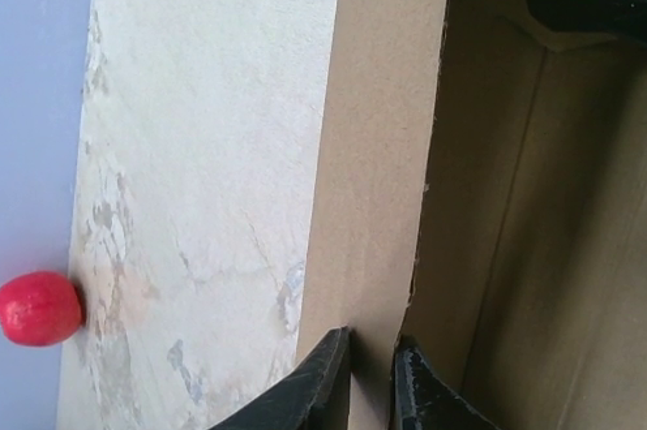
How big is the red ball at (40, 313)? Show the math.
Actual size ≈ 7.5 cm
Endpoints: (27, 274), (50, 344)
Size in pixels = √((50 - 27)² + (344 - 274)²) = 74 px
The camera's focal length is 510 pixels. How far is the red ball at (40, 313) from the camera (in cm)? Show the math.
Depth = focal length · actual size / size in pixels = 510 · 7.5 / 74 = 51.7 cm
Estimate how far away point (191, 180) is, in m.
0.369
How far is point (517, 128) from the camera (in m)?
0.182
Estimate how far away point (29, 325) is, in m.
0.495
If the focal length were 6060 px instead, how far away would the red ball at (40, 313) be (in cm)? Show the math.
Depth = focal length · actual size / size in pixels = 6060 · 7.5 / 74 = 614.2 cm
